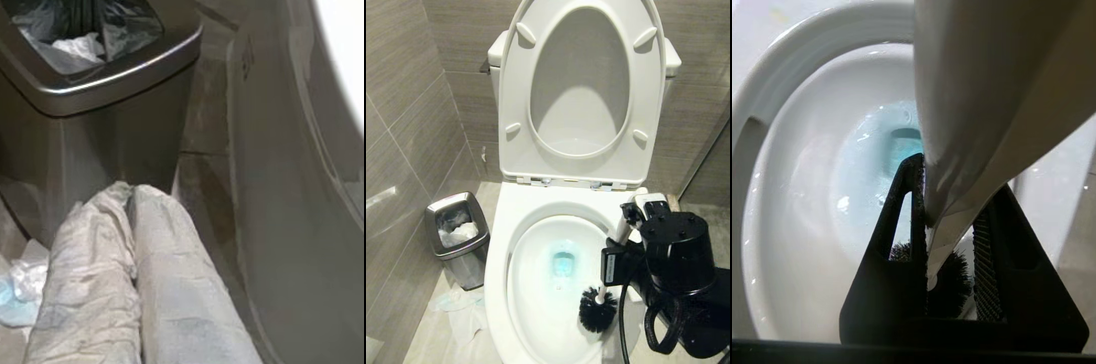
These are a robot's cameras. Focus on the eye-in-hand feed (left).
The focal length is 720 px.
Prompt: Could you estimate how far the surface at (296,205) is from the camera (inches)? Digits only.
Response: 29.3

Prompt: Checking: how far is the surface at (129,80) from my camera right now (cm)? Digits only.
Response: 62.9

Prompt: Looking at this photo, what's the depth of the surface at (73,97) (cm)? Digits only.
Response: 61.1

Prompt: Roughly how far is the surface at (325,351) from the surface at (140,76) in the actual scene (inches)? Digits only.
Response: 13.9

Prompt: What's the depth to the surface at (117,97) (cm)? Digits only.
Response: 63.3

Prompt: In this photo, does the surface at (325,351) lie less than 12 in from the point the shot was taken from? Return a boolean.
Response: false

